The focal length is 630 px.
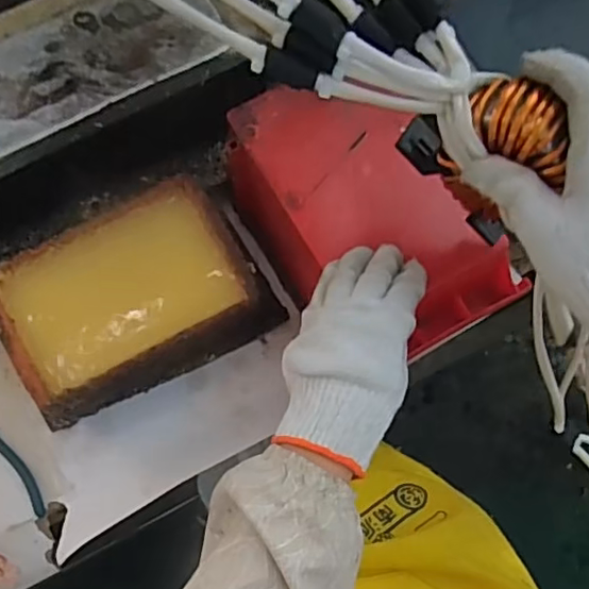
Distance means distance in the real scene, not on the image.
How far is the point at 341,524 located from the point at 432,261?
222 mm

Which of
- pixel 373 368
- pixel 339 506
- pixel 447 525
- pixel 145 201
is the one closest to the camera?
pixel 339 506

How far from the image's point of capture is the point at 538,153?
0.370 metres

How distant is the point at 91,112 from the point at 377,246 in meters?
0.274

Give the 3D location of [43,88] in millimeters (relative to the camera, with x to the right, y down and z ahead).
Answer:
(-212, -164, 591)

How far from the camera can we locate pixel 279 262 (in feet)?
1.987

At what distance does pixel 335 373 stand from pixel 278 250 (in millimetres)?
231

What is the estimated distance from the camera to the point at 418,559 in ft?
1.631

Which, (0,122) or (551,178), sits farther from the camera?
(0,122)

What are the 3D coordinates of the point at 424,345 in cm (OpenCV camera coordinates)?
(10.2, 4.3, 49.3)

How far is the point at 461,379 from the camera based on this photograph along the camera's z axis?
138.0 centimetres

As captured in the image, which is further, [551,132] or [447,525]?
[447,525]

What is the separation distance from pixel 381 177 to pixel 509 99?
15.5 centimetres

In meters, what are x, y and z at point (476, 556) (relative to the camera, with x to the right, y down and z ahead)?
(0.155, 0.223, 0.499)

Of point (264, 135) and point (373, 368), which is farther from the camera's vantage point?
point (264, 135)

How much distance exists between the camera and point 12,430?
1.821 feet

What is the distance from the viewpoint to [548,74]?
371 millimetres

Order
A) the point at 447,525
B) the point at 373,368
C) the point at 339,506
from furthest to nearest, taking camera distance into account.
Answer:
the point at 447,525 > the point at 373,368 > the point at 339,506

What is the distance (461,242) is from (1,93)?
0.405 metres

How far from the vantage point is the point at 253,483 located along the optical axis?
13.96 inches

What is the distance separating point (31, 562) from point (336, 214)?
1.279 ft

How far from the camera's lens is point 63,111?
0.583 m

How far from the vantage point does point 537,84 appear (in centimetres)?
37.6
